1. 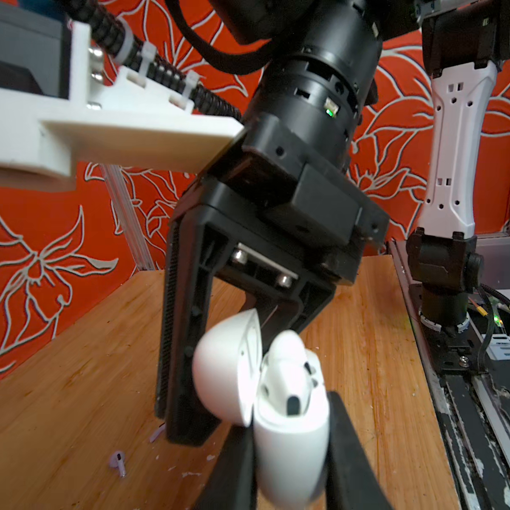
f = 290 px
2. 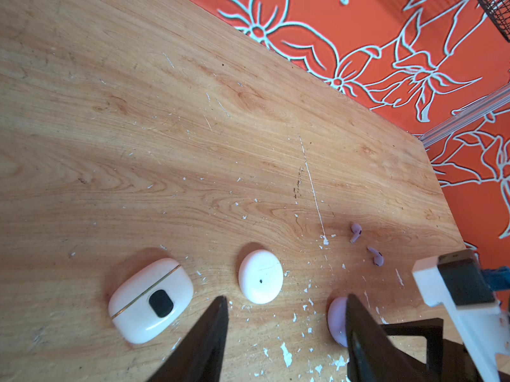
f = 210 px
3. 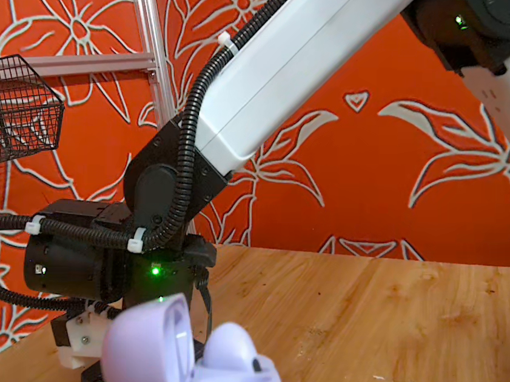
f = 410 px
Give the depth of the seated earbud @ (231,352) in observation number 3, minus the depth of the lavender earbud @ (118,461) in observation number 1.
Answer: -0.243m
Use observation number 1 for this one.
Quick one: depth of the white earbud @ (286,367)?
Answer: about 0.077m
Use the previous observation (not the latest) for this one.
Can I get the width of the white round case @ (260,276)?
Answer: about 0.049m
